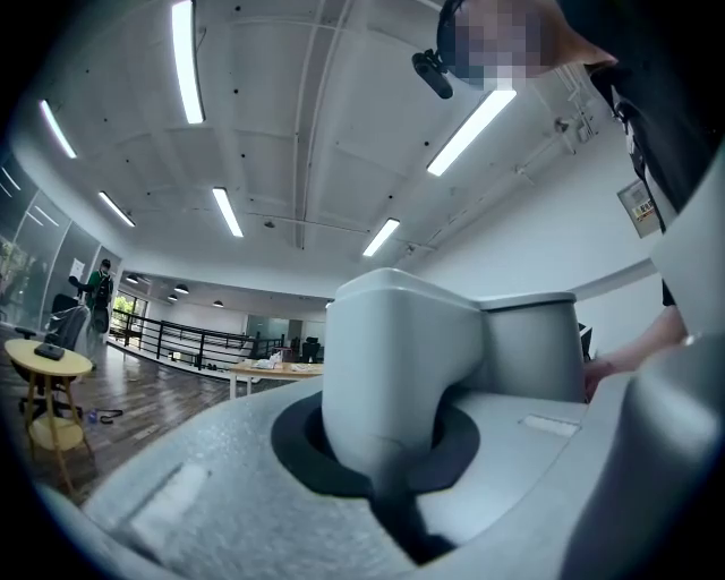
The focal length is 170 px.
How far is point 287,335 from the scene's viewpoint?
5330mm

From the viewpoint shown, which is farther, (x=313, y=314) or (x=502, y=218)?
(x=313, y=314)

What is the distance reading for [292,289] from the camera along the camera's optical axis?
3985 mm

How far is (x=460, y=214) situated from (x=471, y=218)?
29.7 centimetres

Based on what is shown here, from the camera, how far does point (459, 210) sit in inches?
106.18

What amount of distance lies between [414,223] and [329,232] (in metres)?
1.829

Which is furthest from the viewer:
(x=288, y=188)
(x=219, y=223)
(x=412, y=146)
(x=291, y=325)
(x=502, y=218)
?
(x=291, y=325)

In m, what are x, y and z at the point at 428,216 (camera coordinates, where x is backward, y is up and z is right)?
(-2.962, 1.291, 1.205)

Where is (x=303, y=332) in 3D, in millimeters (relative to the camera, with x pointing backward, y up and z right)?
(-5541, -1596, -2089)

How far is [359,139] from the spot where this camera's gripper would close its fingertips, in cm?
256.8

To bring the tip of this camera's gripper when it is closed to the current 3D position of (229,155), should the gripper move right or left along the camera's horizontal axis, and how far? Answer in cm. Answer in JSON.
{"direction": "left", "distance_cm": 212.4}

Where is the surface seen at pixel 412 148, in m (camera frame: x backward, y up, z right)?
(-1.855, 1.807, 0.640)

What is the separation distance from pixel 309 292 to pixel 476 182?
4.053 metres

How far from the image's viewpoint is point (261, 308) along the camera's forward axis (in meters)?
5.045

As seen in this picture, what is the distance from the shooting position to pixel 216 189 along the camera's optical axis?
1658mm

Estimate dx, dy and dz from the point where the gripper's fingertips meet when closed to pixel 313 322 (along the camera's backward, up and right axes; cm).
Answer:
(-560.2, -121.1, -177.5)

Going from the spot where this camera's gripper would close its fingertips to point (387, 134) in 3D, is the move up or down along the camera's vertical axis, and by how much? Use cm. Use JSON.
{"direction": "up", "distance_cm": 194.2}

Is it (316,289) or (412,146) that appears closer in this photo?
(412,146)

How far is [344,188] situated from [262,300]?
4.435m

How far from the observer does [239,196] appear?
8.774ft

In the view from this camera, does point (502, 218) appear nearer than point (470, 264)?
Yes

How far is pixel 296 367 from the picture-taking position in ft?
5.387

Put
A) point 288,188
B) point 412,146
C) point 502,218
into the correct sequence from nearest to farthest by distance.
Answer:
1. point 412,146
2. point 502,218
3. point 288,188

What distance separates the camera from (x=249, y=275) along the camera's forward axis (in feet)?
12.177

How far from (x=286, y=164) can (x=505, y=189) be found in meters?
3.391

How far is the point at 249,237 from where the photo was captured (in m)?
3.854

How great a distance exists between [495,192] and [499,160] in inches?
19.76
